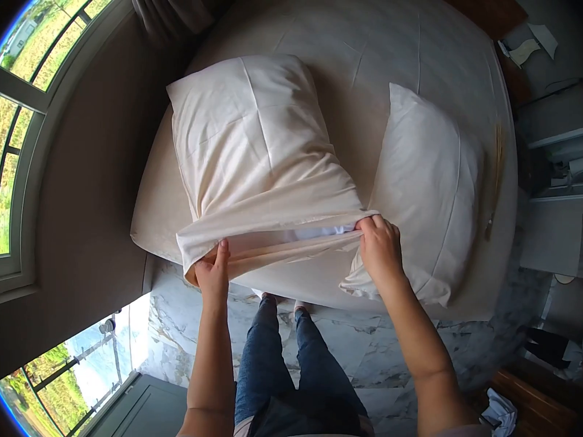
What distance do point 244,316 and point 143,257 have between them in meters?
0.61

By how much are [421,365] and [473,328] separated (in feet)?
5.47

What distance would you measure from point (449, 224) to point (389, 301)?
1.041 ft

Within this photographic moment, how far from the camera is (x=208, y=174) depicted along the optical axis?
1.432 ft

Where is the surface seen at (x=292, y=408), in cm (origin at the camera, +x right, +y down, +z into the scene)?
(-0.1, 35.0, 30.2)

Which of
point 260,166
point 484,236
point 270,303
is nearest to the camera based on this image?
point 260,166

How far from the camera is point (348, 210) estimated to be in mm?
386

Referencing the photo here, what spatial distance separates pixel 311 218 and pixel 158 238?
0.51 m

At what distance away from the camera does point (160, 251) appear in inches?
24.02

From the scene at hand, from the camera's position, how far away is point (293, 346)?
108.7 cm

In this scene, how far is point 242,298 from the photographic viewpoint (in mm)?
1096

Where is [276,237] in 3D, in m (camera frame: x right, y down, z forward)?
(-0.029, 0.035, 0.423)

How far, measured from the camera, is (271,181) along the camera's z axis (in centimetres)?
40.8

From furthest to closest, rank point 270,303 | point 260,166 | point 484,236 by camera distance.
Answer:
1. point 270,303
2. point 484,236
3. point 260,166

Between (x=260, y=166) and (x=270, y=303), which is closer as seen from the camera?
(x=260, y=166)

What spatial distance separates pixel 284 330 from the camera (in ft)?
3.64

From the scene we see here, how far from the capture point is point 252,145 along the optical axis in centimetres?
40.8

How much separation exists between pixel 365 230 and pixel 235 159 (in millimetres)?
274

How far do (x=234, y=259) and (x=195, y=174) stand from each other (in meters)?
0.20

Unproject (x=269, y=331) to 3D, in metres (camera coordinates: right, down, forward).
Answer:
(-0.079, 0.389, 0.699)

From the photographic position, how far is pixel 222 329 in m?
0.33
